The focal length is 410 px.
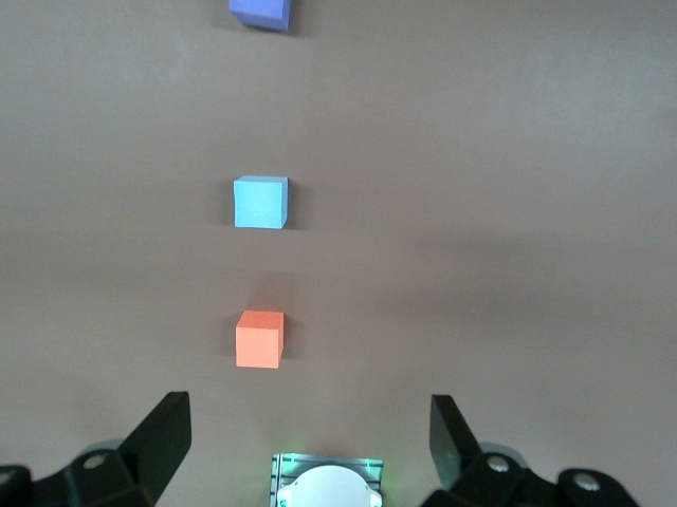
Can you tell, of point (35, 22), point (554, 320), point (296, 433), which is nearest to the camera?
point (35, 22)

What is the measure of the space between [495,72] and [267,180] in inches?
13.11

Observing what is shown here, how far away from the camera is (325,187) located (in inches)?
22.67

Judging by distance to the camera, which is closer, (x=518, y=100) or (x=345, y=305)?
(x=518, y=100)

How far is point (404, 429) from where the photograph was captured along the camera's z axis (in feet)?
2.286

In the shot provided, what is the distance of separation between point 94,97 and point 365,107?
0.358 metres

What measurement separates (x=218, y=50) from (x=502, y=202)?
1.435 feet

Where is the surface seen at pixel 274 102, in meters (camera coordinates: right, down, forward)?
(-0.088, -0.202, 0.542)

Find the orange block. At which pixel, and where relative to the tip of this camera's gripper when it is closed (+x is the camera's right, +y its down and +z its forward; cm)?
[259,338], offset (-10.4, 5.8, 41.3)

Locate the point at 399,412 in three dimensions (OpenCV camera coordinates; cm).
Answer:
(9.8, 26.5, 68.6)

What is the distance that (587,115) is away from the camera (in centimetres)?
55.4

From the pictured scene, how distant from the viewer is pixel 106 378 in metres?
0.656

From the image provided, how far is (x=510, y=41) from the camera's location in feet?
1.723

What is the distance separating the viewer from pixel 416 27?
51.9 centimetres

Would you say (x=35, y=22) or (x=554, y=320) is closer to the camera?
(x=35, y=22)

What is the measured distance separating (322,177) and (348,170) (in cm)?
3.8

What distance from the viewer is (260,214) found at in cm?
52.2

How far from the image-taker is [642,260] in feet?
2.023
